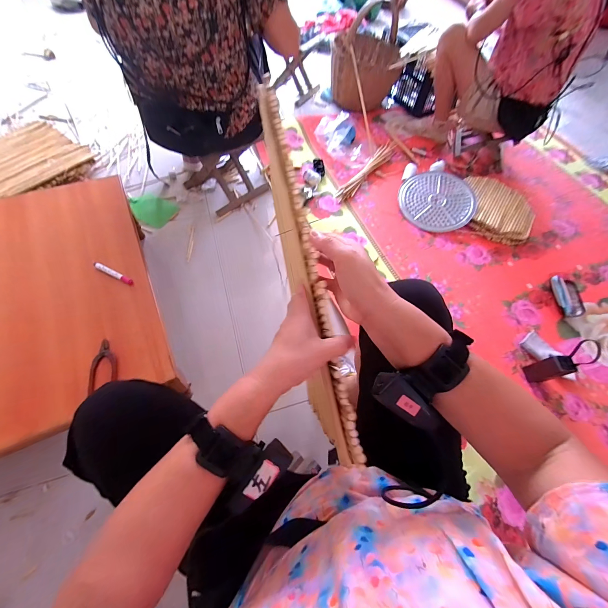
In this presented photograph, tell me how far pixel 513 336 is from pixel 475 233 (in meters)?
0.464

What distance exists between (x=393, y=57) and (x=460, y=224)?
1144mm

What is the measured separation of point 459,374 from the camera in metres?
0.272

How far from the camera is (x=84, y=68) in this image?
5.415 ft

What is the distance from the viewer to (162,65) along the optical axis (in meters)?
0.702

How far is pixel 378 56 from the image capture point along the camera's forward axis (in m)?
1.633

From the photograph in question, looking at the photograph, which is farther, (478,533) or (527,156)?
(527,156)

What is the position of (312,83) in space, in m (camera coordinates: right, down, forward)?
(0.050, -1.365, 1.725)

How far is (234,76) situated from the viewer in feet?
2.484

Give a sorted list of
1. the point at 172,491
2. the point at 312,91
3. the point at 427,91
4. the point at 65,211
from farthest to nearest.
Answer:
1. the point at 312,91
2. the point at 427,91
3. the point at 65,211
4. the point at 172,491

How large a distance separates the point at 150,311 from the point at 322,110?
1.597 m

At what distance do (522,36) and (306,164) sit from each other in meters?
0.963

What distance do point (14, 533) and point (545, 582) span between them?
99.4 centimetres

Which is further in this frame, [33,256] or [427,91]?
[427,91]

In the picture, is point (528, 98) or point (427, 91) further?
point (427, 91)

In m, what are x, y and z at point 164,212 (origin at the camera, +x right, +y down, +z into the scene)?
(-0.570, -0.373, 1.136)

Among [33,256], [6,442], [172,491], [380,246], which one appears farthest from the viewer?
[380,246]

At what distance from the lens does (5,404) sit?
21.52 inches

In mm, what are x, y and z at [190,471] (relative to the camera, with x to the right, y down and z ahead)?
(-102, 150, 250)

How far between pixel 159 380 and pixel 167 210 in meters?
0.821

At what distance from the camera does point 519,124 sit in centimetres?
126.3

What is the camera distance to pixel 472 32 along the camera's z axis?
1148mm

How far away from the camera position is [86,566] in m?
0.210
